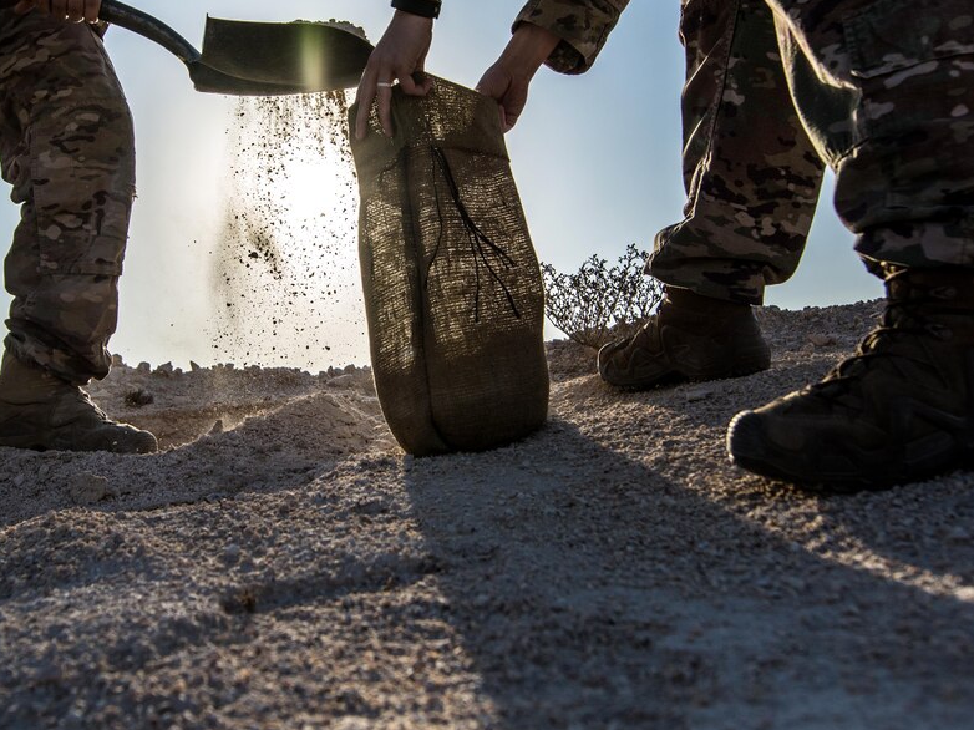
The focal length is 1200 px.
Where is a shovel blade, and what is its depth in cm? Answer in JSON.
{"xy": [279, 57], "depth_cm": 208.4}
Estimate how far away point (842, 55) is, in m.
1.320
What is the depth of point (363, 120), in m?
1.694
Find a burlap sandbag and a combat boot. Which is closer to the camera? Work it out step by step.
Burlap sandbag: at (450, 277), depth ≈ 164.1 cm
Combat boot: at (50, 416), depth ≈ 207.0 cm
Compare the depths: 164.1 < 207.0
Closer: burlap sandbag
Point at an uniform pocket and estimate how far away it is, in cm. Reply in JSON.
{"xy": [928, 26], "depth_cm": 127.6}
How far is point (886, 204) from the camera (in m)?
1.285
